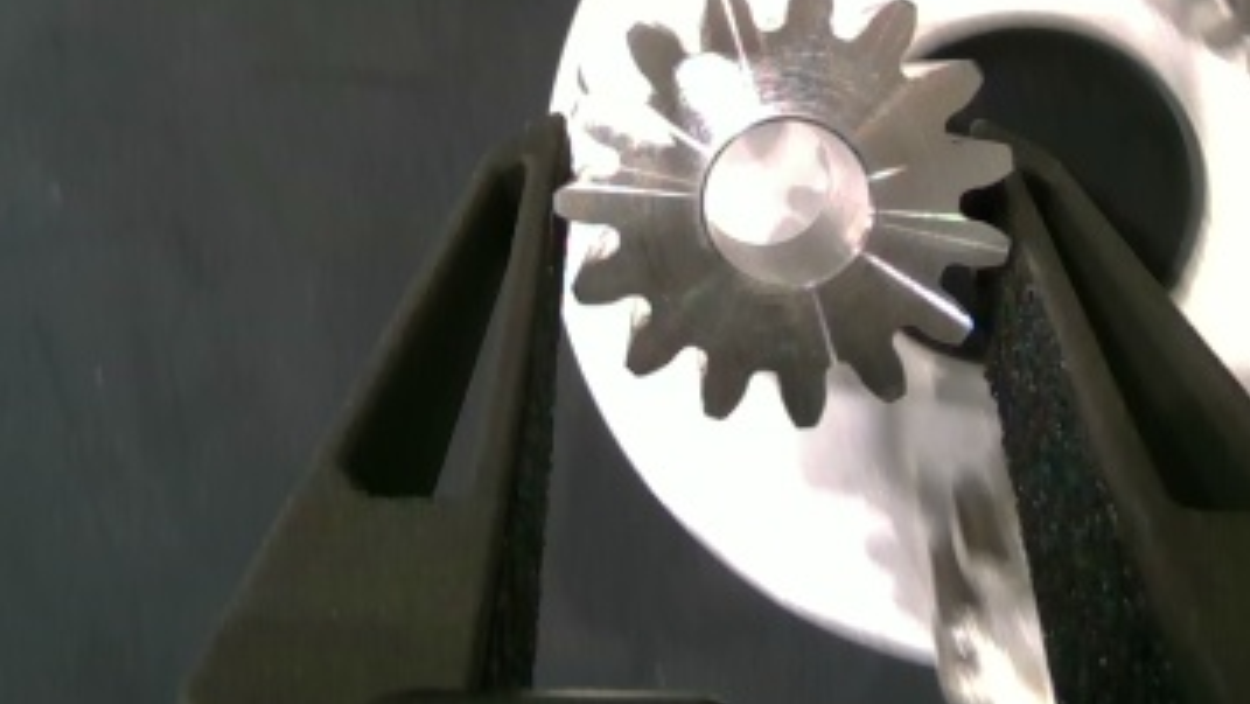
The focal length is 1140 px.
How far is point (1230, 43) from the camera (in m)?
0.16
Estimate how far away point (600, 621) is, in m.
0.19
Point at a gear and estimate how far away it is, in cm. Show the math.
Position in the image: (789, 176)
Edge pixels: (584, 96), (941, 274)
Span in the image = sqrt((941 - 584)^2 + (274 - 96)^2) = 399 px
Real span ≈ 3.6 cm
Distance = focal length * real span / span in the image = 1140 * 3.6 / 399 = 10.3 cm
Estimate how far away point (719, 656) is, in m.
0.18
